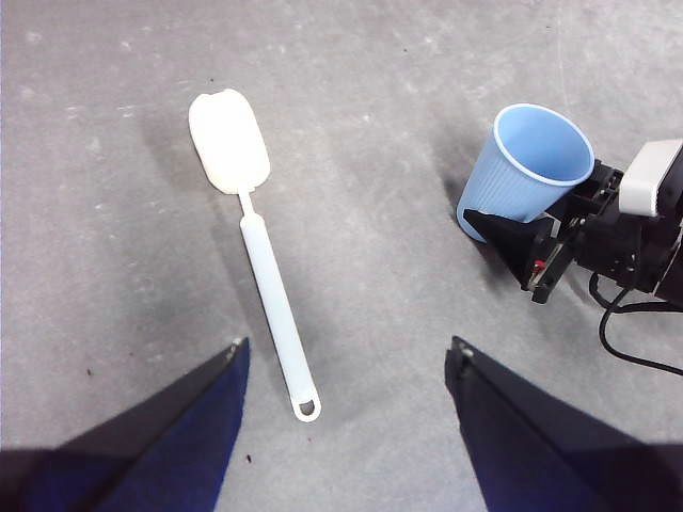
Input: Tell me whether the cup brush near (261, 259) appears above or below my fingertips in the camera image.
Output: Above
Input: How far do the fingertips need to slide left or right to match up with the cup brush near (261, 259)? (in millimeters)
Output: 69 mm left
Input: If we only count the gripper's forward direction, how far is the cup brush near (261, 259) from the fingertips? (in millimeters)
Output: Approx. 239 mm
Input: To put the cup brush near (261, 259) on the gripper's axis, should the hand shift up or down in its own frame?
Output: Down
